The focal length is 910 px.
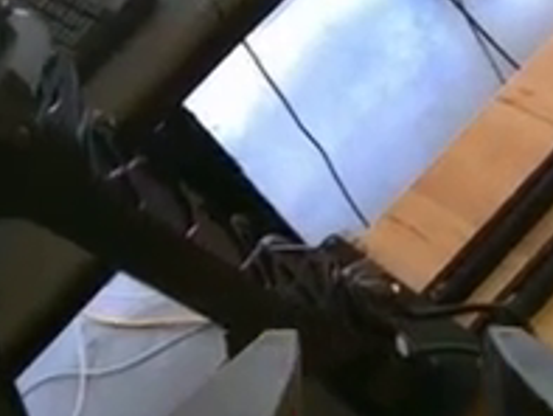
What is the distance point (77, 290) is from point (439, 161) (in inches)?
14.13

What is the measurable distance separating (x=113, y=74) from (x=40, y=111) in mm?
547

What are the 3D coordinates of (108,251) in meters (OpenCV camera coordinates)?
(-0.073, 0.019, 0.400)

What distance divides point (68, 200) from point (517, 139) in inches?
17.83

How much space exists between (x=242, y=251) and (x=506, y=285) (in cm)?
23.1

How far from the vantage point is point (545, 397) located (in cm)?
8.4

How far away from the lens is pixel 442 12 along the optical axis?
8.545 feet

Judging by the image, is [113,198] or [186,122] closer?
[113,198]

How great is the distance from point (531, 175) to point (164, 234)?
351 mm

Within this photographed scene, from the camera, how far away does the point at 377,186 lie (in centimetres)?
228.3

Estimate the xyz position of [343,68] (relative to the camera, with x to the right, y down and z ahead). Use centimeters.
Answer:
(20.6, -41.6, 272.5)

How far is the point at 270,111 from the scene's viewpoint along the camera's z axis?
9.180 feet

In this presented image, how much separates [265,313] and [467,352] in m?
0.170

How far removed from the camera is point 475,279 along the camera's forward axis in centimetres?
64.4

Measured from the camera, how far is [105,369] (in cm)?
225.1

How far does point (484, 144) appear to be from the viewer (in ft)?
2.431

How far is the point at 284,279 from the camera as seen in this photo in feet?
1.635

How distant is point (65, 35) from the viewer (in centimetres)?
91.8

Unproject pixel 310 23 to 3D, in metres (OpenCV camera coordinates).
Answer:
(0.117, -0.608, 3.011)
